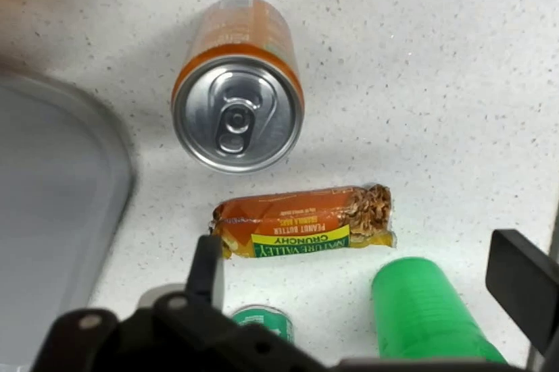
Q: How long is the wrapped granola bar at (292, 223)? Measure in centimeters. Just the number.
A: 12.2
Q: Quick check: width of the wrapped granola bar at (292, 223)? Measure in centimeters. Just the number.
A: 4.3
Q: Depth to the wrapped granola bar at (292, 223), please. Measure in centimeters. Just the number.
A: 32.9
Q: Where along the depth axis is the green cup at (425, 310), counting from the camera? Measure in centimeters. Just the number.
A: 32.7
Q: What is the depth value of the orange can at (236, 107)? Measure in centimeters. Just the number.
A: 20.1
